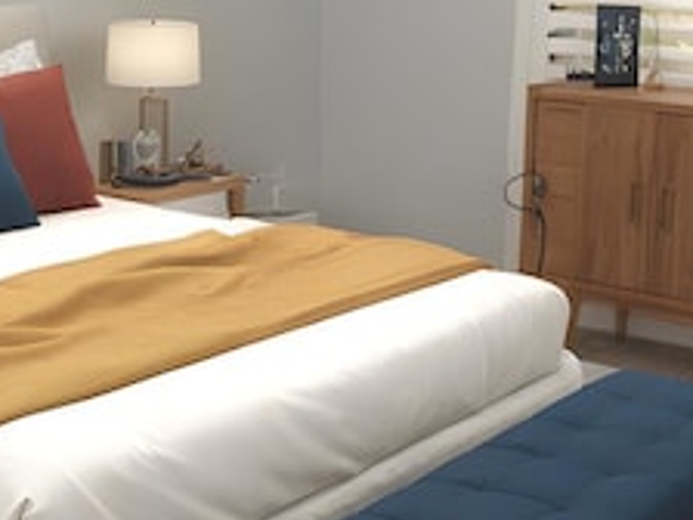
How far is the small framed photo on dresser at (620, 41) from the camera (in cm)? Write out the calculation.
Edges: (618, 4), (616, 87)
Real size ~ 28.0 cm
Apparent size = sqrt((618 - 616)**2 + (87 - 4)**2) = 83 px
Focal length ~ 1520 px
Depth = focal length * real size / apparent size = 1520 * 28.0 / 83 = 512.8 cm
